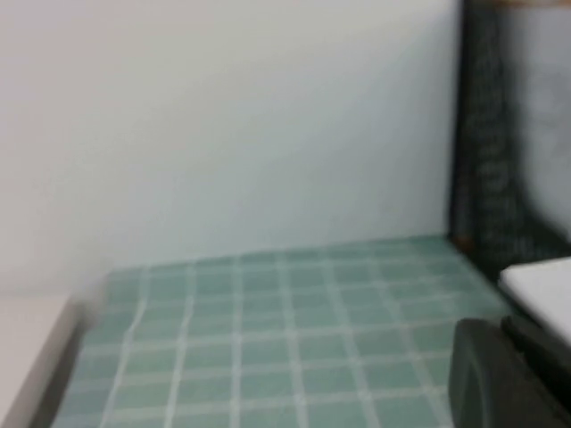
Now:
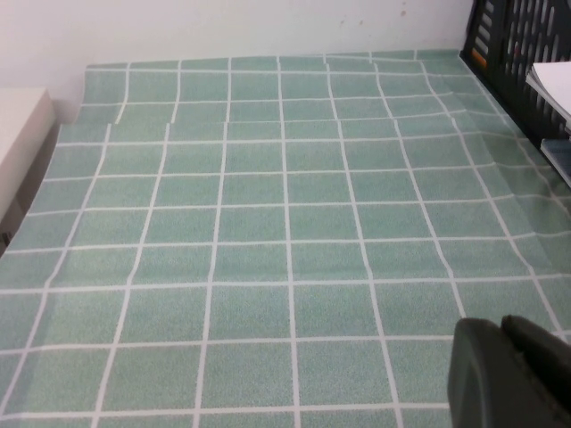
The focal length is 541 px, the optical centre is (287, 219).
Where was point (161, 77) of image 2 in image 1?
[176, 278]
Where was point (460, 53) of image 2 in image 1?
[446, 236]
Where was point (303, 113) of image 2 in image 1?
[307, 305]
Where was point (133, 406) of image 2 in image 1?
out of view
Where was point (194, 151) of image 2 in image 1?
[207, 350]
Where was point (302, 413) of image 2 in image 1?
out of view
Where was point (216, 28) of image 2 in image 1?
[224, 233]
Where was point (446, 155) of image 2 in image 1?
[444, 341]
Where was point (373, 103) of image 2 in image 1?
[370, 291]
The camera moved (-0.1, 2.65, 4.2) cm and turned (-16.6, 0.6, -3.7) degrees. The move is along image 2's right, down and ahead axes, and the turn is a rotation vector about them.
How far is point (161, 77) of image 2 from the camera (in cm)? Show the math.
Match in image 1: (176, 278)
Lens distortion: small
Corrected for the turn = (176, 278) rotated by (16.6, -0.6, 3.7) degrees = (170, 112)
Parallax in y = 112 - 77 = 35 px
Pixels from centre = 112 - 219 = -107 px
Depth = (focal length * move down - pixels from centre * move ahead) / parallax = (541 * 2.65 - (-107) * 4.2) / 35 = (1433.65 - (-449.4)) / 35 = 1883.05 / 35 = 53.8 cm
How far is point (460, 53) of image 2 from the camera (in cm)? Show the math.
Match in image 1: (446, 236)
Lens distortion: small
Corrected for the turn = (446, 236) rotated by (16.6, -0.6, 3.7) degrees = (448, 87)
Parallax in y = 87 - 53 = 34 px
Pixels from centre = 87 - 219 = -132 px
Depth = (focal length * move down - pixels from centre * move ahead) / parallax = (541 * 2.65 - (-132) * 4.2) / 34 = (1433.65 - (-554.4)) / 34 = 1988.05 / 34 = 58.5 cm
